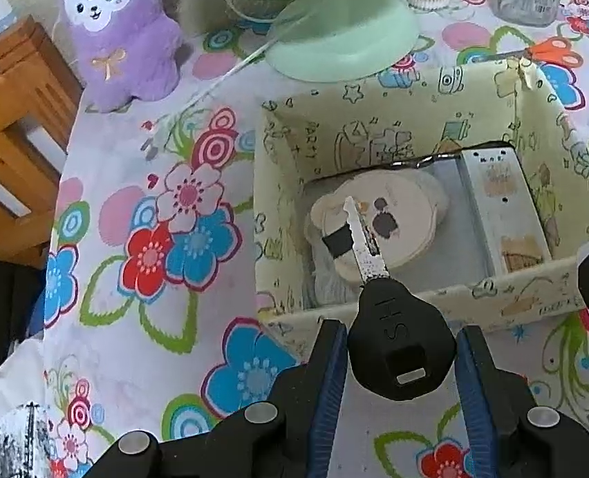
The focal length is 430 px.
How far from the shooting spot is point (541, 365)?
9.67 inches

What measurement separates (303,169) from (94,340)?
0.780ft

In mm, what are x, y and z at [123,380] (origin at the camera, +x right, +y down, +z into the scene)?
(-147, 115, 319)

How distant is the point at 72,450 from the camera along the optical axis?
30.1 centimetres

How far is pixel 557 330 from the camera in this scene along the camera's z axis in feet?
0.827

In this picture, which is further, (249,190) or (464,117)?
(249,190)

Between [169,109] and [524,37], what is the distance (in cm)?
41.5

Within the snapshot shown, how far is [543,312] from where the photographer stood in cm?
22.5

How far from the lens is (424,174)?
1.027 feet

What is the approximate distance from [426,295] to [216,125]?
1.011ft

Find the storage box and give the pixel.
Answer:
(282,171)

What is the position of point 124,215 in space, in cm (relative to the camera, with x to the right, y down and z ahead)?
(-17.1, -2.2, 39.9)

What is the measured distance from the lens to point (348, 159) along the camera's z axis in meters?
0.316

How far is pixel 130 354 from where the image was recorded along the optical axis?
12.93 inches

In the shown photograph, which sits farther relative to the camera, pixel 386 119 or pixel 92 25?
pixel 92 25

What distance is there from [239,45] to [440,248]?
1.173ft

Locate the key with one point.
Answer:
[385, 295]

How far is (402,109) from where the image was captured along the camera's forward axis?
27.8 centimetres
